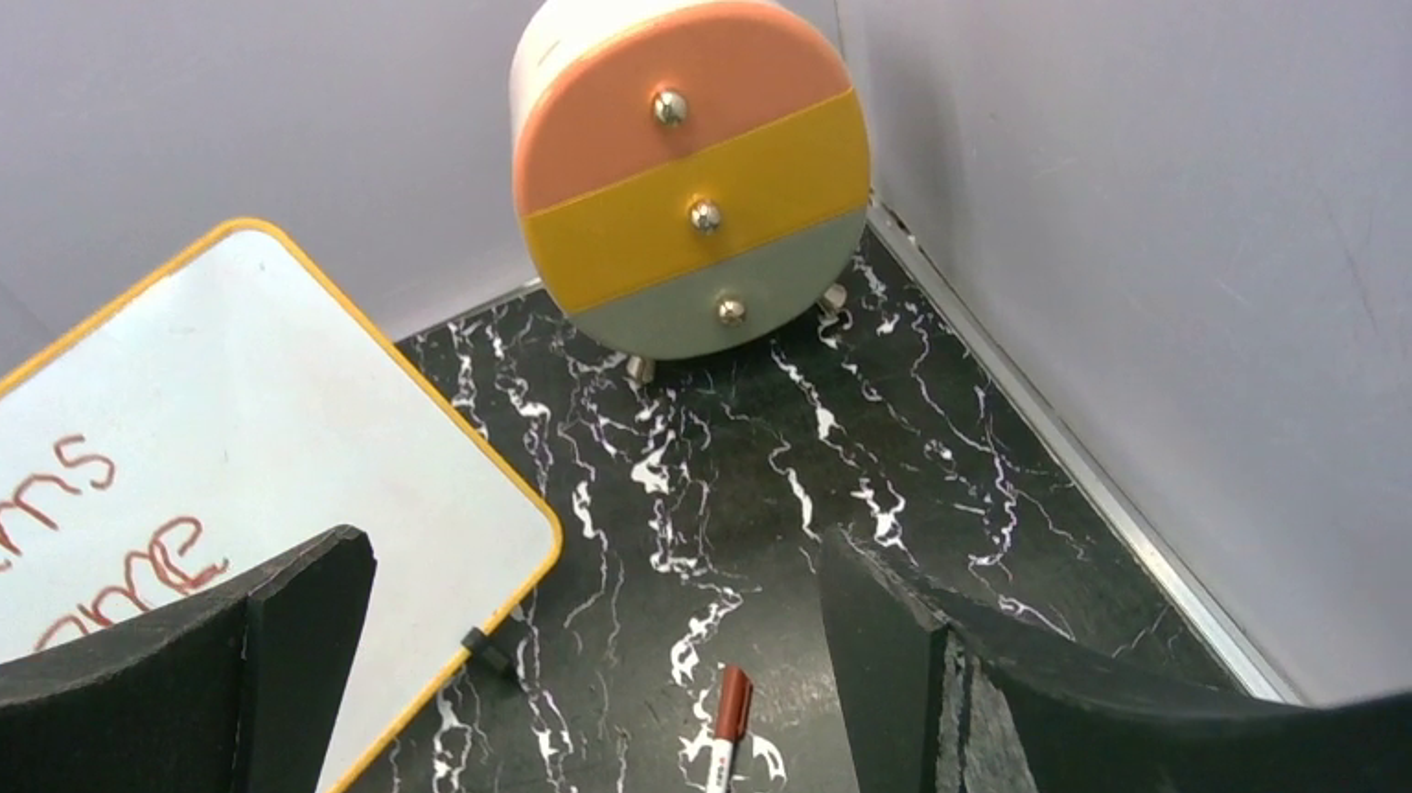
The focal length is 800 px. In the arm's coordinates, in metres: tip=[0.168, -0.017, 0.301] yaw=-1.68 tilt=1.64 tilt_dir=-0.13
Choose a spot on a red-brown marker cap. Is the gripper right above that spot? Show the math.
Red-brown marker cap: pixel (737, 685)
Going straight down, the gripper lands: below the picture
Offset right in the picture ≈ -0.027 m
Offset up in the picture ≈ 0.116 m
Picture right, in the arm's axes = (cos(yaw), sin(yaw)) = (cos(-1.68), sin(-1.68)) = (-0.109, -0.994)
Picture up, in the arm's axes = (-sin(yaw), cos(yaw)) = (0.994, -0.109)
Move = offset right × picture right + offset up × picture up = -0.027 × (-0.109, -0.994) + 0.116 × (0.994, -0.109) = (0.118, 0.014) m
Goal = tip + move = (0.168, -0.017) + (0.118, 0.014) = (0.286, -0.003) m
Distance to move = √(0.118² + 0.014²) = 0.119 m
Lined up (within 0.02 m)? 0.119 ≥ 0.02, so no
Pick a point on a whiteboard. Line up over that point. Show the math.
Whiteboard: pixel (221, 424)
Going straight down, the gripper lands: below the picture
Offset right in the picture ≈ -0.265 m
Offset up in the picture ≈ 0.227 m
Picture right, in the arm's axes = (cos(yaw), sin(yaw)) = (cos(-1.68), sin(-1.68)) = (-0.109, -0.994)
Picture up, in the arm's axes = (-sin(yaw), cos(yaw)) = (0.994, -0.109)
Move = offset right × picture right + offset up × picture up = -0.265 × (-0.109, -0.994) + 0.227 × (0.994, -0.109) = (0.255, 0.239) m
Goal = tip + move = (0.168, -0.017) + (0.255, 0.239) = (0.423, 0.222) m
Distance to move = √(0.255² + 0.239²) = 0.349 m
Lined up before the move (within 0.02 m)? 0.349 ≥ 0.02, so no
